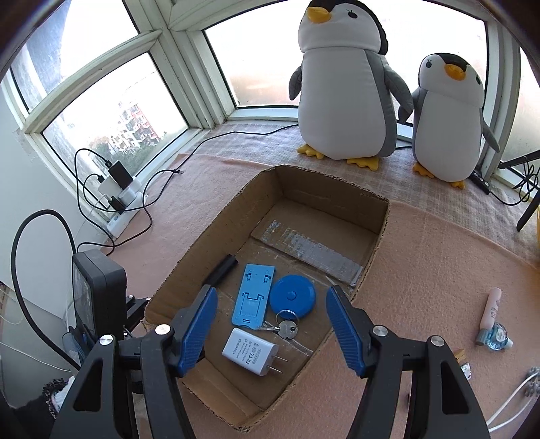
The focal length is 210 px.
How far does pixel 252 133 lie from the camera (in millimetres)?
451

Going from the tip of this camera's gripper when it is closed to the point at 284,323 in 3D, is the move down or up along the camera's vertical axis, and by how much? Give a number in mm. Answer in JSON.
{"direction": "down", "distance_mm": 58}

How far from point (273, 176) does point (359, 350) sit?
0.248 m

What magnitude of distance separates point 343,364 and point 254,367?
0.291ft

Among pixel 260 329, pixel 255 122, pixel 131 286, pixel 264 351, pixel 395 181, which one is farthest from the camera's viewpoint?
pixel 255 122

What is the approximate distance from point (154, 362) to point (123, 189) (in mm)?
492

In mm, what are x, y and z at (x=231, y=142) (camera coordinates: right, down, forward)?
(-96, -226, 470)

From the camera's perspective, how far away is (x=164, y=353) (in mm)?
61

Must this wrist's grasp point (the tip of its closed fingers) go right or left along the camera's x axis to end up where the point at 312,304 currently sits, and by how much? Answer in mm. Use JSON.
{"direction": "right", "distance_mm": 41}

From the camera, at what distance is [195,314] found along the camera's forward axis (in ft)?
0.286

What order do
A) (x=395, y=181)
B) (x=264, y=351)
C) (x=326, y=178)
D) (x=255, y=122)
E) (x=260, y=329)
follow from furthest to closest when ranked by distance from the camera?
(x=255, y=122) > (x=395, y=181) > (x=326, y=178) > (x=260, y=329) > (x=264, y=351)

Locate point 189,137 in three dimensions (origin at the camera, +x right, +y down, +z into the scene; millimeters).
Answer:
(-242, -291, 539)

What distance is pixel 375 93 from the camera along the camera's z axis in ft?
0.712

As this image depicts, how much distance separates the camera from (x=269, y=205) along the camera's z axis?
0.298 m

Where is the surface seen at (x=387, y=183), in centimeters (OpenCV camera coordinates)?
(18.1, -8.0, 28.1)

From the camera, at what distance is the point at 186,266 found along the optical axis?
22.5 cm

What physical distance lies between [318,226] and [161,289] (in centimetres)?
20.6

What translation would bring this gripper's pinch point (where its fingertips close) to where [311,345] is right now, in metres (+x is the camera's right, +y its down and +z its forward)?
(0.040, 0.077, 0.060)

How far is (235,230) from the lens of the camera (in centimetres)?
26.6

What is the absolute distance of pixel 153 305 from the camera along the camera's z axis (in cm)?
20.1

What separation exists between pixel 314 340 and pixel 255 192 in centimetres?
19.3

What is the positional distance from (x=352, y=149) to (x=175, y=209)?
34.1 cm

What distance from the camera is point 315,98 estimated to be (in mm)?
268

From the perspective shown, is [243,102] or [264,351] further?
[243,102]

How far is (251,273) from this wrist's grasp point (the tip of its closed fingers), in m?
0.118

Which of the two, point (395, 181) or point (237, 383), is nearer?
point (237, 383)

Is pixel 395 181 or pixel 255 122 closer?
pixel 395 181
